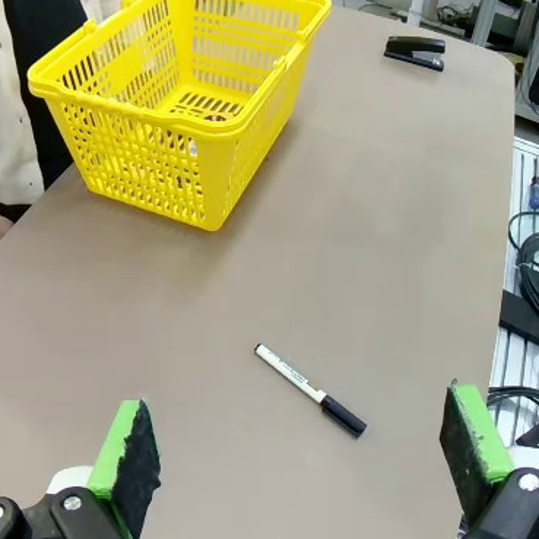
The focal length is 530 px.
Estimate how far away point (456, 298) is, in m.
0.60
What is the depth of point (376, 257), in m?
0.63
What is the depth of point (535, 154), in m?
1.07
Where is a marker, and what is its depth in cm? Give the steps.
Position in the image: (332, 406)
Edge pixels: (255, 347), (362, 431)
Apparent size = √((362 - 255)² + (431 - 347)²) = 136 px
True size ≈ 13.7 cm
Depth = focal length · true size / apparent size = 530 · 13.7 / 136 = 53.4 cm
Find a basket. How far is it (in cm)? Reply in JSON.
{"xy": [170, 95], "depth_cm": 79.7}
